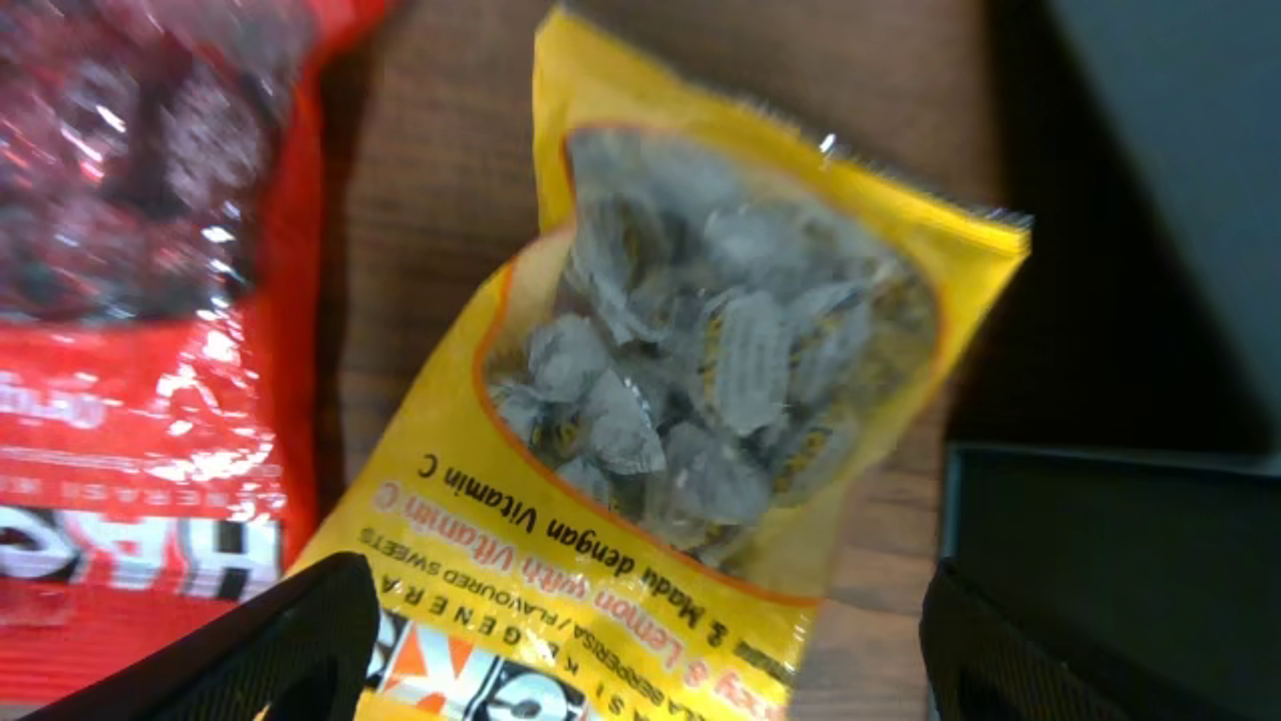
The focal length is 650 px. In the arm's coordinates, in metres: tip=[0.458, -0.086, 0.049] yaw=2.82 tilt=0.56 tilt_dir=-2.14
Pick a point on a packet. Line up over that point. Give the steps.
Packet: pixel (701, 353)
Spot straight below the gripper: (620, 557)
Offset right in the image ≈ 0.014 m
Offset up in the image ≈ 0.037 m
Image right, in the arm's axes = (cos(yaw), sin(yaw)) = (cos(2.82), sin(2.82)) = (-0.949, 0.316)
Image up, in the arm's axes = (-sin(yaw), cos(yaw)) = (-0.316, -0.949)
Move = offset right · image right + offset up · image up = 0.014 · (-0.949, 0.316) + 0.037 · (-0.316, -0.949) = (-0.025, -0.031) m
New position = tip + move = (0.458, -0.086) + (-0.025, -0.031) = (0.433, -0.117) m
Length of the move = √((-0.025)² + (-0.031)²) = 0.040 m
Lined up to begin with (within 0.02 m)? 0.040 ≥ 0.02, so no
